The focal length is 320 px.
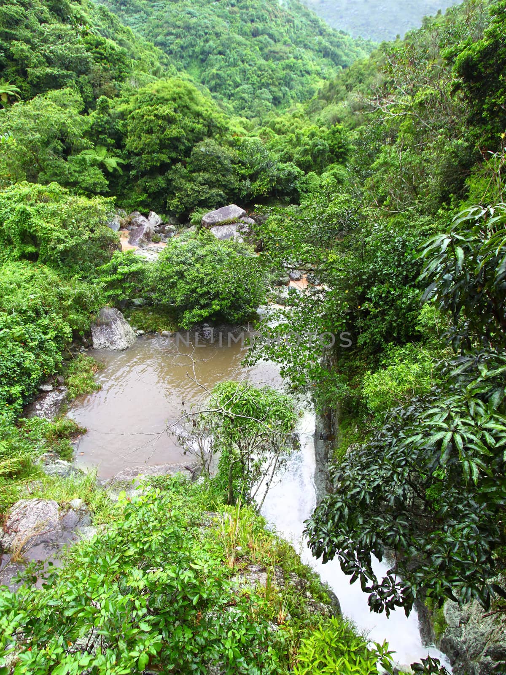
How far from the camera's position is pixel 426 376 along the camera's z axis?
12.1ft

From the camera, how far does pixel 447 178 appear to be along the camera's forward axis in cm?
644

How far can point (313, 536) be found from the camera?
8.01 feet

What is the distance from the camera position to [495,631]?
102 inches

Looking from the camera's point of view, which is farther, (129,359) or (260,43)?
(260,43)

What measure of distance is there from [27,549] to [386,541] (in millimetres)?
3934

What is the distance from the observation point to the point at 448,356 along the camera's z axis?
374 centimetres

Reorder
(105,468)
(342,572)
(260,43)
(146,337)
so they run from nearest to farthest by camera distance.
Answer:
(342,572) → (105,468) → (146,337) → (260,43)

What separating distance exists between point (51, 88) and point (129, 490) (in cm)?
2107

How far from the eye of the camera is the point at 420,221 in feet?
17.8

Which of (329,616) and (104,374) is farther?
(104,374)

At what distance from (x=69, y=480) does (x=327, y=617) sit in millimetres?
3988

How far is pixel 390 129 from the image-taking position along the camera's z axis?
11.9m

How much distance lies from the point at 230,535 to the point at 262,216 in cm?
1573

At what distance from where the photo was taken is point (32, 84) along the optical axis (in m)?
16.4

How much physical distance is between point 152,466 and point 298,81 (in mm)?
45579

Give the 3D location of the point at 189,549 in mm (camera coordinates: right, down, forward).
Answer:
(-398, 1321, 2025)

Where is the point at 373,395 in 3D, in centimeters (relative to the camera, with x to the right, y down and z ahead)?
(142, 69, 382)

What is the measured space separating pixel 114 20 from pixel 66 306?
1089 inches

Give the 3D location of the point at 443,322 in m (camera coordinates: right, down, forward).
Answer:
(2.36, -0.18, 4.01)

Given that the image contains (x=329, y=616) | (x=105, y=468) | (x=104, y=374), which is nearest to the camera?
(x=329, y=616)

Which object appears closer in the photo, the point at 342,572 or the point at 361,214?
the point at 342,572

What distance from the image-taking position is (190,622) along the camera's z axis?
1.90 meters
